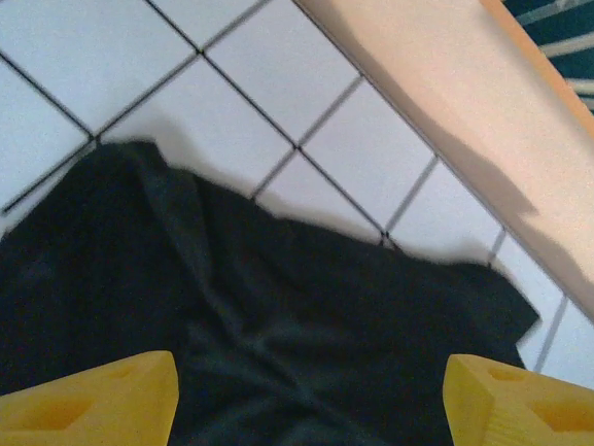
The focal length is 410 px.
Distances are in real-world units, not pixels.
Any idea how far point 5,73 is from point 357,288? 0.269 metres
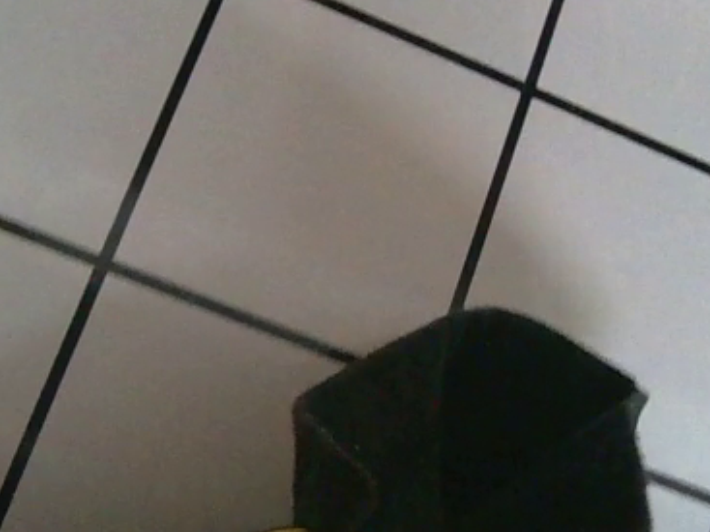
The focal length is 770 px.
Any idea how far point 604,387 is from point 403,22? 0.124 metres
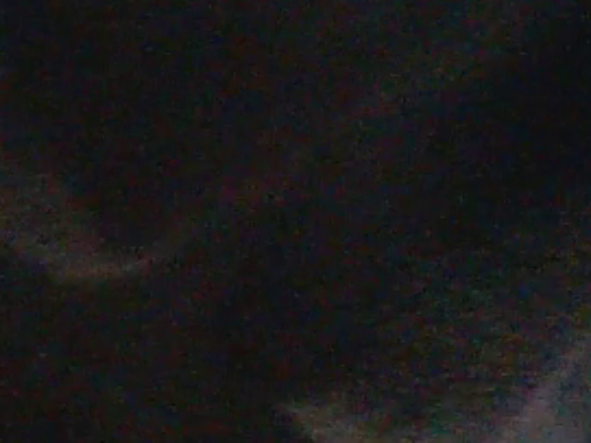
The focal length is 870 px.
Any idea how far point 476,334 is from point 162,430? 0.039 metres
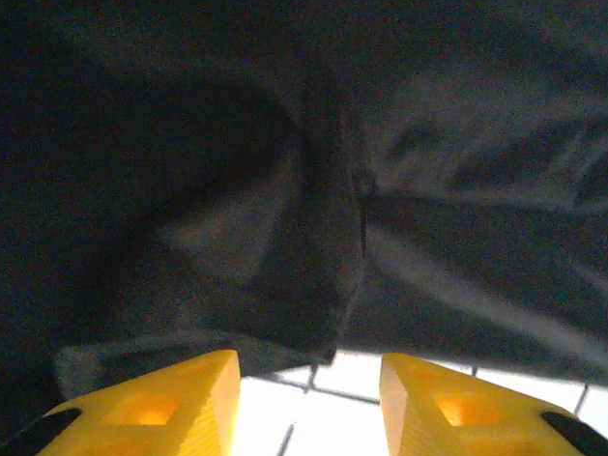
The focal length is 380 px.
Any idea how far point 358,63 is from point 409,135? 0.042 metres
